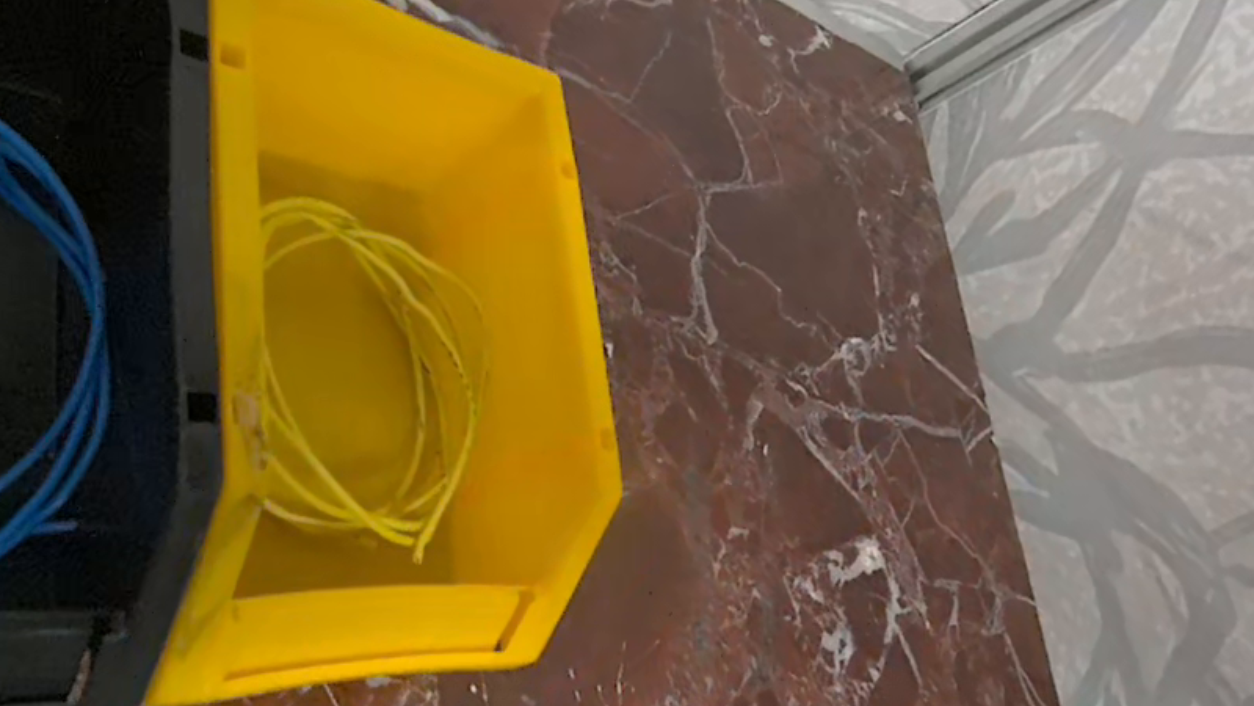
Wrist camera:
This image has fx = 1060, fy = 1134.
The photo shows the black bin at (182,201), relative to the yellow bin at (566,331), on the left.
Toward the yellow bin at (566,331), the black bin at (182,201) must move in the image in this vertical direction: down.
